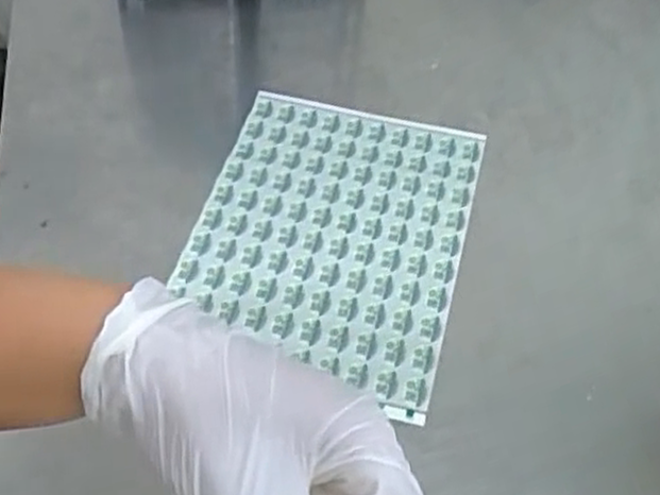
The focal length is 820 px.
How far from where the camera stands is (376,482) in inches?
10.33

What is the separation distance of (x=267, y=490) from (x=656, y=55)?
641 mm

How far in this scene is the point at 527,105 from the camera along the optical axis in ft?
2.41

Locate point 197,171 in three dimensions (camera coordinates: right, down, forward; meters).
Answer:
(-0.111, -0.064, 0.684)

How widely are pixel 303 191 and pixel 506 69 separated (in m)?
0.24

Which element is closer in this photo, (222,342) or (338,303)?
(222,342)

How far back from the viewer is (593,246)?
2.091 ft

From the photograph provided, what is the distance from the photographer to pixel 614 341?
591 mm

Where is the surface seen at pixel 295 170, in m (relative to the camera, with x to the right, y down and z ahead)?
(-0.029, -0.065, 0.686)

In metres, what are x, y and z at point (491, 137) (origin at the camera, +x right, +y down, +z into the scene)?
(0.142, -0.097, 0.715)

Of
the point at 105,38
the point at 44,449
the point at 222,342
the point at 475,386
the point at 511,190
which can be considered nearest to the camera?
the point at 222,342

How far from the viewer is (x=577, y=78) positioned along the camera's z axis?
74.3 cm

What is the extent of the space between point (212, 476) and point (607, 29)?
654 millimetres

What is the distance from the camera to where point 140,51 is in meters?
0.76

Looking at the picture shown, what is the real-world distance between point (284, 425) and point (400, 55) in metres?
0.57

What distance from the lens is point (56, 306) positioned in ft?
0.93

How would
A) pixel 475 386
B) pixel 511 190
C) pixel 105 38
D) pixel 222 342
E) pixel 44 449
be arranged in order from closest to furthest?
pixel 222 342 < pixel 44 449 < pixel 475 386 < pixel 511 190 < pixel 105 38

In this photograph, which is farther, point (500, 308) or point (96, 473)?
point (500, 308)

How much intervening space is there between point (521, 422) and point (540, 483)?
0.04 m

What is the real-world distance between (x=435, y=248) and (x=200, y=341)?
0.38 m

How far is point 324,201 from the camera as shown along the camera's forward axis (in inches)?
26.24

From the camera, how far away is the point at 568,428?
21.78 inches

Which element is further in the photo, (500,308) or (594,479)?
(500,308)
